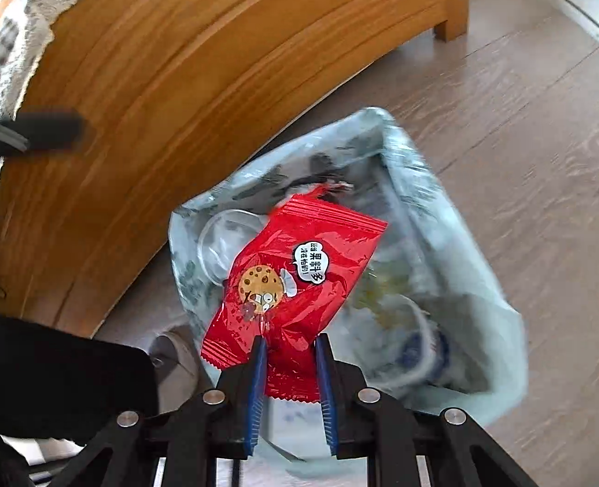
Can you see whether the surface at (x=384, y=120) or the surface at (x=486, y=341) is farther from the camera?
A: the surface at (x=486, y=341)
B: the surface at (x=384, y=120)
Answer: B
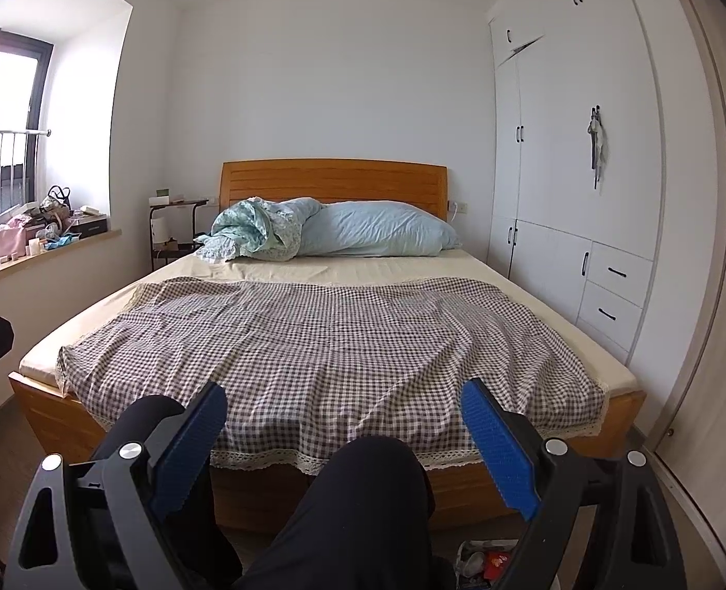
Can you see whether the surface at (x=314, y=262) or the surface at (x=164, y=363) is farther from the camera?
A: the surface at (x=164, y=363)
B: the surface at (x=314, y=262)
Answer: B
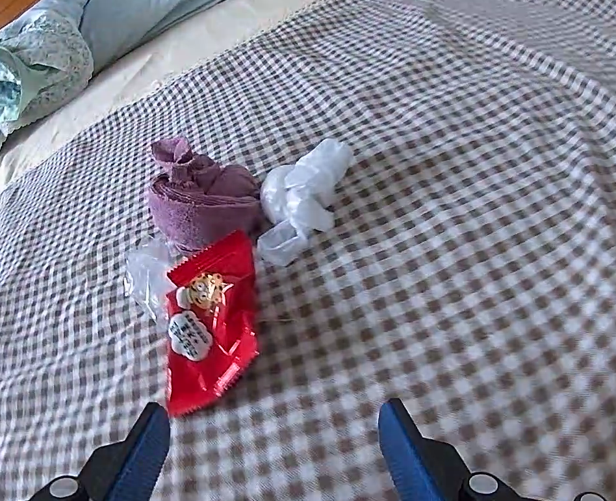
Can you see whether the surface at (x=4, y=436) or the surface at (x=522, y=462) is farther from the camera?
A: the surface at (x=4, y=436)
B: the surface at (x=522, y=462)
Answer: A
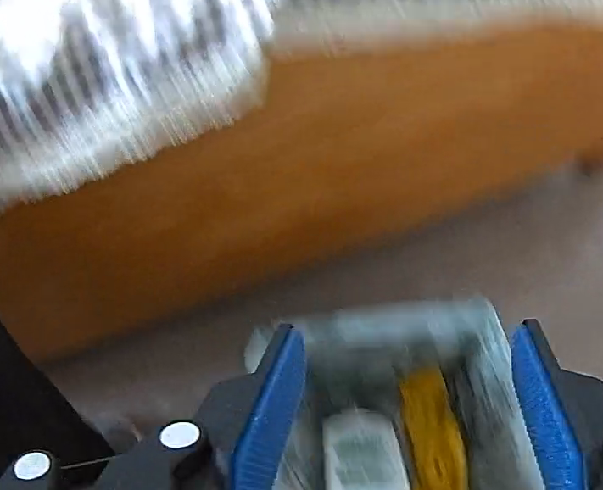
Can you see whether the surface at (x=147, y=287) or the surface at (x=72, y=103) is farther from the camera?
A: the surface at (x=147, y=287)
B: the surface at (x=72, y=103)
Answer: A
